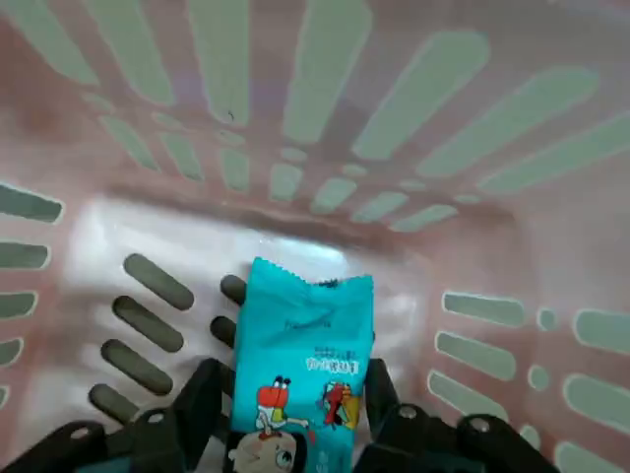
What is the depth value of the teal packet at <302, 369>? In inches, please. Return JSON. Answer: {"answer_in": 5}
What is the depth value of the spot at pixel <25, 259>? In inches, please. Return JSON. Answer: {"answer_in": 5}
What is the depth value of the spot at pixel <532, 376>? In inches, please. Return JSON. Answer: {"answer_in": 4}
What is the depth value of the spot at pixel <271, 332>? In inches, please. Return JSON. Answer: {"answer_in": 5}
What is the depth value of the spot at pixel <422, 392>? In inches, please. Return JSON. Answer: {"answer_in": 6}
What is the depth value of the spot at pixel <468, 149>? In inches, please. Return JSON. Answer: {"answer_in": 3}
